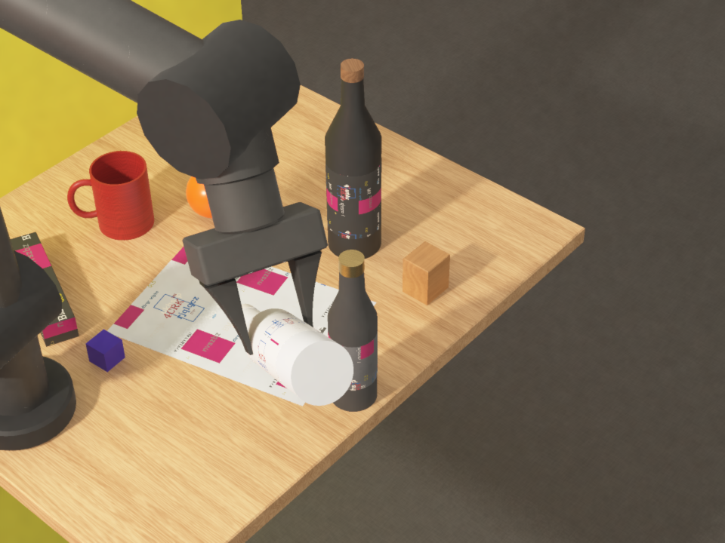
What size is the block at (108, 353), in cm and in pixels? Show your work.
Physical size ≈ 4.6 cm
Edge pixels: (94, 337), (117, 364)
Size in pixels = √((117 − 94)² + (364 − 337)²) = 35 px
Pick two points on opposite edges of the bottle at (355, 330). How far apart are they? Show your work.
Physical size ≈ 5.8 cm
Edge pixels: (328, 330), (377, 330)
Size in pixels = 377 − 328 = 49 px
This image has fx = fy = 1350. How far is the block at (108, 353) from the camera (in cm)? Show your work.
Distance from the camera = focal length × physical size ÷ size in pixels = 1350 × 4.6 ÷ 35 = 177.4 cm
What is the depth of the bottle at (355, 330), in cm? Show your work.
Distance from the camera = focal length × physical size ÷ size in pixels = 1350 × 5.8 ÷ 49 = 159.8 cm
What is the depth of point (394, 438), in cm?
280.0
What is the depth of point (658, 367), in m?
2.945
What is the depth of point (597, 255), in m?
3.218
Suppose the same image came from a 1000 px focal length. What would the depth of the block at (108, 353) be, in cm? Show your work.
Distance from the camera = focal length × physical size ÷ size in pixels = 1000 × 4.6 ÷ 35 = 131.4 cm
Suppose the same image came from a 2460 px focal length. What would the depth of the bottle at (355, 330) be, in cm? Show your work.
Distance from the camera = focal length × physical size ÷ size in pixels = 2460 × 5.8 ÷ 49 = 291.2 cm
